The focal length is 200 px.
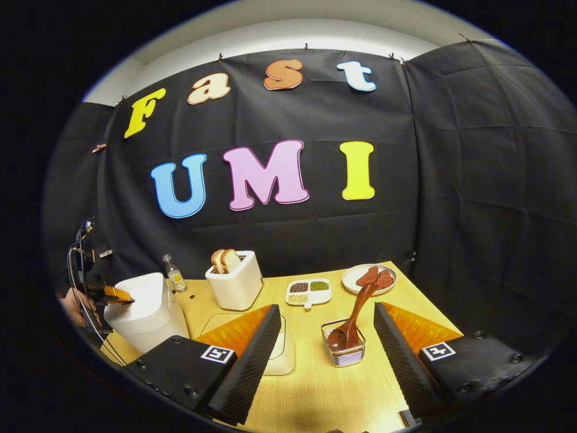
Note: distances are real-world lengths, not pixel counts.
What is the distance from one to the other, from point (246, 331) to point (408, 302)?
0.544 meters

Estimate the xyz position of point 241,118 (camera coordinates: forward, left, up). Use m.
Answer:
(0.727, 0.232, 0.489)

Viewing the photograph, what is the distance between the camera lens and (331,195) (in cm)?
80.6

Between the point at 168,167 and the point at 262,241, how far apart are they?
0.618 metres

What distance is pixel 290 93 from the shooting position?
709mm

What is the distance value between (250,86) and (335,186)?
0.695 meters

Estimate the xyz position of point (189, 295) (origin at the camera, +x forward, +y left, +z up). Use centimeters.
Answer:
(67.0, 44.3, -36.8)

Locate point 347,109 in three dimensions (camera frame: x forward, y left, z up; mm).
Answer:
(729, -247, 570)

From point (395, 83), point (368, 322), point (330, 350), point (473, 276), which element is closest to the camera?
point (330, 350)

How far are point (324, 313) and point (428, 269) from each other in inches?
27.56

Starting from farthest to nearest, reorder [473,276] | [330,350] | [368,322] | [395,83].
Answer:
[395,83] > [473,276] > [368,322] > [330,350]

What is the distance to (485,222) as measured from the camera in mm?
450

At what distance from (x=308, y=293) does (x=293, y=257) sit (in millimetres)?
275

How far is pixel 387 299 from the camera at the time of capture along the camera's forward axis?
1.554 ft

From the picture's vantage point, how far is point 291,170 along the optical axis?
2.561 ft

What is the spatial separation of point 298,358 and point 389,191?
84.5cm

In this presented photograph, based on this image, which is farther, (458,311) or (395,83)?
(395,83)

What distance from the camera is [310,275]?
2.428 ft

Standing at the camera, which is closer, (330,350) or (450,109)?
(330,350)

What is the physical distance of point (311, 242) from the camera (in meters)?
0.844

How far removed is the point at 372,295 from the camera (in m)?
0.517

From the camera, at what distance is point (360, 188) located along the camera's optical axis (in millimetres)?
801
